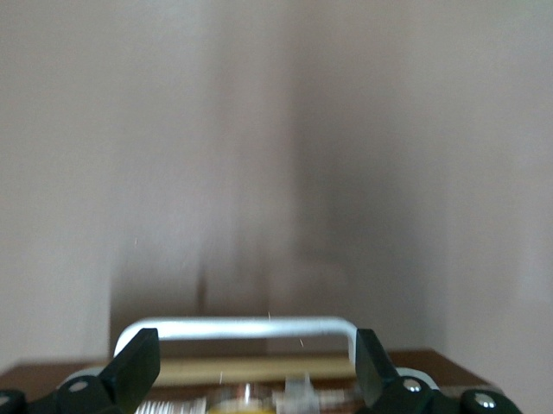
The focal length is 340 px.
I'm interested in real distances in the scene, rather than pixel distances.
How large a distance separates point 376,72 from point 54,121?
369 millimetres

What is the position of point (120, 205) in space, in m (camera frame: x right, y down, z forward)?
(-0.171, -0.005, 0.360)

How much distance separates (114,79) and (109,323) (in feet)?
0.867

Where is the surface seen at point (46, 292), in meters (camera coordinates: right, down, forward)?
(-0.243, 0.086, 0.346)

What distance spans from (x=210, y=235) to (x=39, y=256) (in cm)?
17.7

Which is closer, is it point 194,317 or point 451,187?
point 194,317

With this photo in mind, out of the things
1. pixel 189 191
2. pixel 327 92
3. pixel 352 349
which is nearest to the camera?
pixel 352 349

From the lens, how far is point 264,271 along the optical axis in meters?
0.378

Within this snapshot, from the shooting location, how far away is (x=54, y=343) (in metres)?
0.345

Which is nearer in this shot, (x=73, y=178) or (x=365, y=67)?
(x=73, y=178)

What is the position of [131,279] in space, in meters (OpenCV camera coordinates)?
(-0.158, 0.074, 0.358)

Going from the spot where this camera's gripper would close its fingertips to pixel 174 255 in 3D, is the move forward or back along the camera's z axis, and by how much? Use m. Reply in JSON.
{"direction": "forward", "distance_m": 0.201}

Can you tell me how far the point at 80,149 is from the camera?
35.6cm

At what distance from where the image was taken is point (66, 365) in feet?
0.974

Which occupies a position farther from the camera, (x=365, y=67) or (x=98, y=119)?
(x=365, y=67)

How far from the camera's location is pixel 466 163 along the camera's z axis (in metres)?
0.417

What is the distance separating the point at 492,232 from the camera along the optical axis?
0.417 meters

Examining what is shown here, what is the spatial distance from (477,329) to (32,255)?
1.691ft

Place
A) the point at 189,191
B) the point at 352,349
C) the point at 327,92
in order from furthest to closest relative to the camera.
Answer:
the point at 327,92 → the point at 189,191 → the point at 352,349

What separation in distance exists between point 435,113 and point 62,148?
43.4 cm

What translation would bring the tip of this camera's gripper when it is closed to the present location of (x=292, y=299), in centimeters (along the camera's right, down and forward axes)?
(2.5, 3.9, 21.7)

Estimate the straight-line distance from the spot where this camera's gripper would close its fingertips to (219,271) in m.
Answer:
0.214

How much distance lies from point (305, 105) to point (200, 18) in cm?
15.5

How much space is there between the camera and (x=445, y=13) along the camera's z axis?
1.382 ft

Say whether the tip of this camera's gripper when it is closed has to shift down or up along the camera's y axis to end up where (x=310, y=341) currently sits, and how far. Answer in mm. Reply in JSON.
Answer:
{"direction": "down", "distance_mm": 88}

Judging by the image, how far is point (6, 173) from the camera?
0.346 meters

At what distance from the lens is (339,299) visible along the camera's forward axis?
38.8 centimetres
